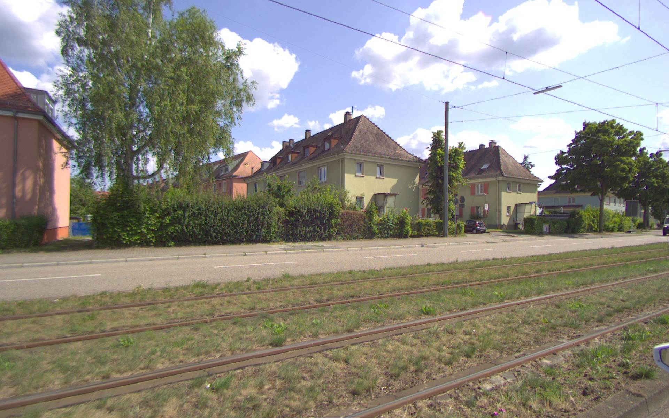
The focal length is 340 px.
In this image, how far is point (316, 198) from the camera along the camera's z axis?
2229cm

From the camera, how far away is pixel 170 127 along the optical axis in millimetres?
16146

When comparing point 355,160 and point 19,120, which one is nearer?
point 19,120

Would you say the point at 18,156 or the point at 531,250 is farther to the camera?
the point at 18,156

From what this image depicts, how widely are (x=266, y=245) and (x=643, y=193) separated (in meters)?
60.6

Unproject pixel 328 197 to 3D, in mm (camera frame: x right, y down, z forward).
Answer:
(-577, -863, 22282)

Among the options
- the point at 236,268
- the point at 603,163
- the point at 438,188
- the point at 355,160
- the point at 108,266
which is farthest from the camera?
the point at 603,163

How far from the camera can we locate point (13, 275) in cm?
935

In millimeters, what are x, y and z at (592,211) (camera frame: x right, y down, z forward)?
(32042, 17, 43032)

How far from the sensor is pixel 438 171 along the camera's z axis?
3094 centimetres

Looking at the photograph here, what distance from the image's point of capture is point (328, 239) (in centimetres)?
2202

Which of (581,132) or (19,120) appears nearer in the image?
(19,120)

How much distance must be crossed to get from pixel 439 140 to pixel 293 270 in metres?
25.3

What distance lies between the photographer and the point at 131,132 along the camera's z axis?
53.0ft

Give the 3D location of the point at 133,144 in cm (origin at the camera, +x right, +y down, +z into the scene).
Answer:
(-969, -310, 1636)

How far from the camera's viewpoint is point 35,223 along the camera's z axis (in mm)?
16561

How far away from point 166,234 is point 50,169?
10289 millimetres

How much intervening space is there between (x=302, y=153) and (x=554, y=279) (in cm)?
3019

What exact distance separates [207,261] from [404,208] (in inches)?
674

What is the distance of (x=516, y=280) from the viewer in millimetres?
7868

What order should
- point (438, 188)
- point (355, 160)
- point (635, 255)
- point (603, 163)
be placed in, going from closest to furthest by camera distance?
point (635, 255) < point (355, 160) < point (438, 188) < point (603, 163)

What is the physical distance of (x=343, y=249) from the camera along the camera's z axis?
17.4 m

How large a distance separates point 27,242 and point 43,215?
7.54 ft
